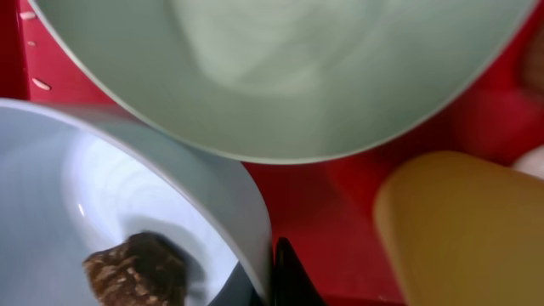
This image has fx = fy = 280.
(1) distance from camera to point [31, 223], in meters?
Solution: About 0.117 meters
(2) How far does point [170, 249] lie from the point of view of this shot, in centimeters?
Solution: About 13.2 centimeters
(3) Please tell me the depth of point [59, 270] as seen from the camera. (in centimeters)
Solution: About 12.2 centimeters
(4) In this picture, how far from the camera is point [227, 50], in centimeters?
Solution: About 11.0 centimeters
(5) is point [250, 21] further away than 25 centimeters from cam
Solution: No
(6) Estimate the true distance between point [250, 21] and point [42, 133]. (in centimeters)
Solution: About 8.8 centimeters
